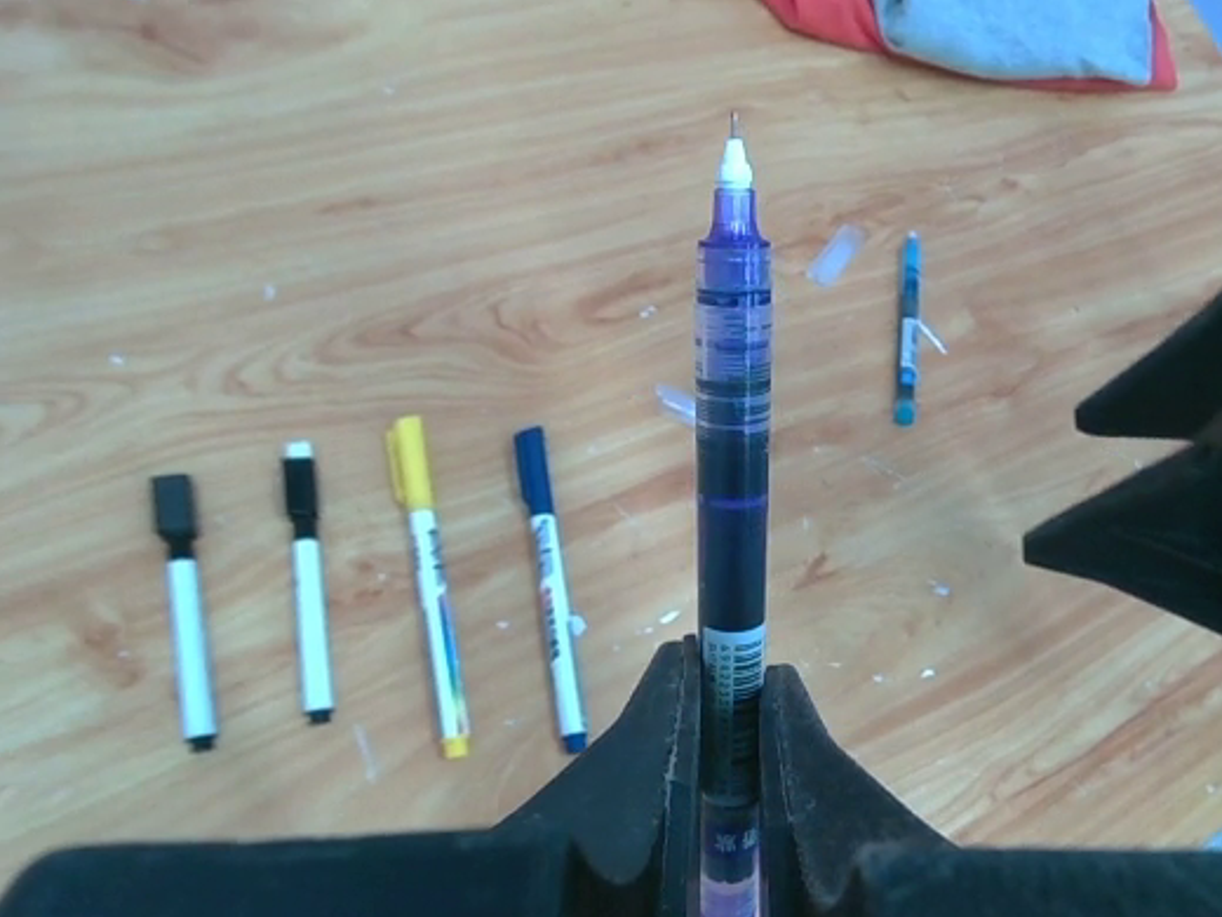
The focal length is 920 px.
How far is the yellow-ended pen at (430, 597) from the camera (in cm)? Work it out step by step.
True size ≈ 13.9 cm
Edges: (401, 420), (457, 756)
Size in the image = √((457 - 401)² + (756 - 420)²) = 341 px
Distance = focal length · true size / size in the image = 920 · 13.9 / 341 = 37.5 cm
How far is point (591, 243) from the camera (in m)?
0.446
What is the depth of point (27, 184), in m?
0.370
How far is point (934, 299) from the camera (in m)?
0.503
